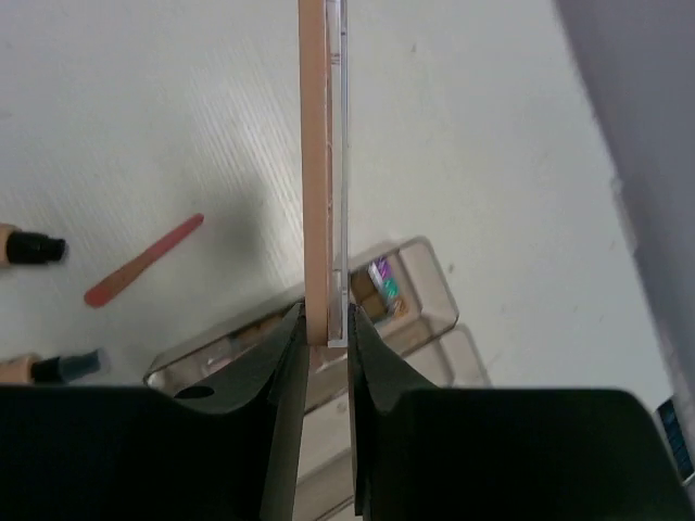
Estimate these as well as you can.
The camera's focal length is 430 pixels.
depth at the spot at x=182, y=317	340mm
the spot at x=166, y=185 z-depth	333mm
d_depth(the spot at x=530, y=371, the spot at x=55, y=346)	131mm
distance camera to the spot at x=5, y=368	282mm
distance camera to the spot at x=329, y=282	126mm
sensor-to-spot at x=634, y=45 distance	396mm
Euclidean distance the spot at x=166, y=185 to the spot at x=182, y=317	106mm
distance the spot at x=634, y=45 to the spot at x=329, y=282	441mm
